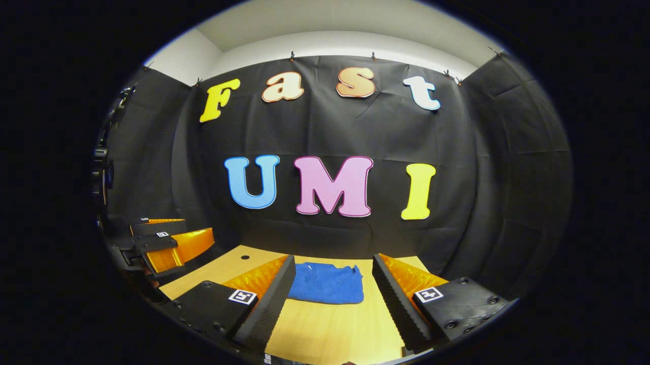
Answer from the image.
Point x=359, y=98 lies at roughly 68.1 centimetres from the camera.
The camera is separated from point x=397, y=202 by 72.3 centimetres.
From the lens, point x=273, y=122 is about 75.1 centimetres away.
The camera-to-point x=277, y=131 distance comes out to 75.6 centimetres.
